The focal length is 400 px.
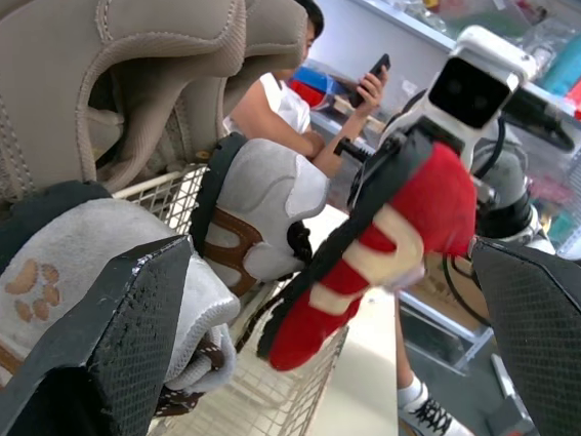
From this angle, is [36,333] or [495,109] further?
[495,109]

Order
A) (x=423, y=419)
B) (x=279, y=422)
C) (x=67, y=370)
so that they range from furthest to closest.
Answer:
1. (x=423, y=419)
2. (x=279, y=422)
3. (x=67, y=370)

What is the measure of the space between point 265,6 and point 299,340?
0.175 m

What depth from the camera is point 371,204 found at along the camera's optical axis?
0.190m

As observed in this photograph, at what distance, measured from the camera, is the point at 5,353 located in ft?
0.390

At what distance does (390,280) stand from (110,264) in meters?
0.150

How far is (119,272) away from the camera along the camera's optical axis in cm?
7.2

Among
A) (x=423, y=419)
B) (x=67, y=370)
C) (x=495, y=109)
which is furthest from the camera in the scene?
(x=423, y=419)

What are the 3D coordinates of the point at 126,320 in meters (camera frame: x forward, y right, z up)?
(0.066, -0.027, -0.017)

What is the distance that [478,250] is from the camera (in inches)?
3.99

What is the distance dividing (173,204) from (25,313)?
0.399 feet

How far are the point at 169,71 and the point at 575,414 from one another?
15.2cm

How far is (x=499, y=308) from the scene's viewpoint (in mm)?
90

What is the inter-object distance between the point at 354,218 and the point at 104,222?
115 mm

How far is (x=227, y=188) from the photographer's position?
8.60 inches

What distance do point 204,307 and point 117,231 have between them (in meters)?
0.035

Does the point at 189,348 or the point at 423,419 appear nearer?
the point at 189,348

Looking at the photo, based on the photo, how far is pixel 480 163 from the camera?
327mm

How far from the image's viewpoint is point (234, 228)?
221mm

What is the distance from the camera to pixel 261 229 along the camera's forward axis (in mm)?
219

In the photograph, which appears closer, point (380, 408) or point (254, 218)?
point (254, 218)

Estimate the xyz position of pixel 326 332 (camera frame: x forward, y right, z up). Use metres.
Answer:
(0.219, 0.019, -0.062)

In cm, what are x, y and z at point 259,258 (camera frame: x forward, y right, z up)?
(22.5, -1.7, -2.2)
